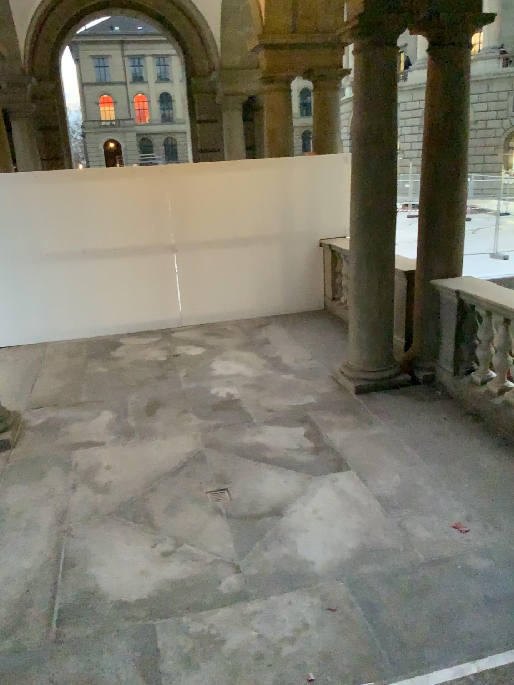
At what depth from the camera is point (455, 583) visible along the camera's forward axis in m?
2.93

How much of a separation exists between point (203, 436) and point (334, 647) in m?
2.31

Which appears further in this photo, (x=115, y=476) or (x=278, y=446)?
(x=278, y=446)

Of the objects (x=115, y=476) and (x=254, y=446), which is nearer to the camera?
(x=115, y=476)

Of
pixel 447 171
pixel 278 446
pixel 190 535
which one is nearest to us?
pixel 190 535

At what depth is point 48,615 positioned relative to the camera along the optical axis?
113 inches

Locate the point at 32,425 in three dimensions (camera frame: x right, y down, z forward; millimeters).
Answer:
(-1952, 790, 4957)

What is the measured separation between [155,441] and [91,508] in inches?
37.4

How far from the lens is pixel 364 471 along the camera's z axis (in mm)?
3996

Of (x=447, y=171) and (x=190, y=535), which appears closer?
(x=190, y=535)

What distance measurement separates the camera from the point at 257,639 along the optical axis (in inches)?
105

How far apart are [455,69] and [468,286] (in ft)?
5.93

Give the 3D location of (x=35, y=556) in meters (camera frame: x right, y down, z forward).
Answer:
(-1.29, 1.29, 3.31)

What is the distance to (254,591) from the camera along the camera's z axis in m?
2.95

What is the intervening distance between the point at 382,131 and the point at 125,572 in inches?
152

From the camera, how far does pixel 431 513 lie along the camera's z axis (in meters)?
3.48

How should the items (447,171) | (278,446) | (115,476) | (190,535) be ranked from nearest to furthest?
(190,535) < (115,476) < (278,446) < (447,171)

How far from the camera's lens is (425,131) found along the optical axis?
493 cm

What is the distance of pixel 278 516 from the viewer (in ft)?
11.7

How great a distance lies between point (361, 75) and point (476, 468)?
323cm

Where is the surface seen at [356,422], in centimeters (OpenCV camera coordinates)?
(83, 73, 472)

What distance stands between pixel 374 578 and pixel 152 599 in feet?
3.82

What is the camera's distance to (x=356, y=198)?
4.94 metres
